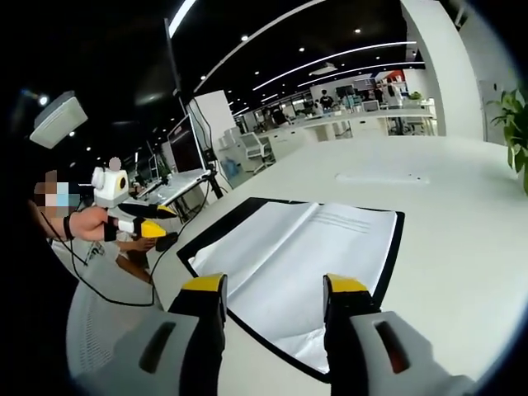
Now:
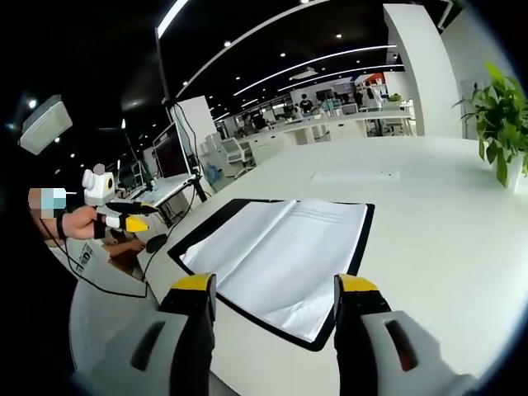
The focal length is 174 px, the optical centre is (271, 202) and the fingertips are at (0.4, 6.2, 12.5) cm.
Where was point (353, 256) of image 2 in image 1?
[382, 270]
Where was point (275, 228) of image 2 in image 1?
[295, 234]
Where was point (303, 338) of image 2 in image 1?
[317, 369]
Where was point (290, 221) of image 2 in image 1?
[312, 227]
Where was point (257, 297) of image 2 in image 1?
[271, 318]
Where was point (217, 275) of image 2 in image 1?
[229, 279]
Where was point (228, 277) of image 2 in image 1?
[240, 289]
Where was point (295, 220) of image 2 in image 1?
[318, 227]
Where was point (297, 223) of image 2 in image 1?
[320, 230]
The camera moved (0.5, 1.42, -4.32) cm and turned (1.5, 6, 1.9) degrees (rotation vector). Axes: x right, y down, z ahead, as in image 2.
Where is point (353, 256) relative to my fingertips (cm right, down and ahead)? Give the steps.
In image 1: (382, 270)
Lens distortion: too large to triangulate
Depth by eye ≈ 25.0 cm
Right of the camera ≈ 13.2 cm
Down from the camera ≈ 8.7 cm
Offset = (right, down, depth) − fingertips = (13.2, 8.7, 25.0) − (0.4, 6.2, 12.5) = (12.8, 2.5, 12.5) cm
Would the fingertips close on that exact spot? no
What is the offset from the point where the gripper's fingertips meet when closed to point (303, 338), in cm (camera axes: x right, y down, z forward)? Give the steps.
In image 1: (317, 369)
Lens distortion: too large to triangulate
Depth by eye ≈ 15.9 cm
Right of the camera ≈ 3.8 cm
Down from the camera ≈ 16.3 cm
Offset = (right, down, depth) − fingertips = (3.8, 16.3, 15.9) − (0.4, 6.2, 12.5) = (3.4, 10.1, 3.4) cm
Would the fingertips close on that exact spot? no
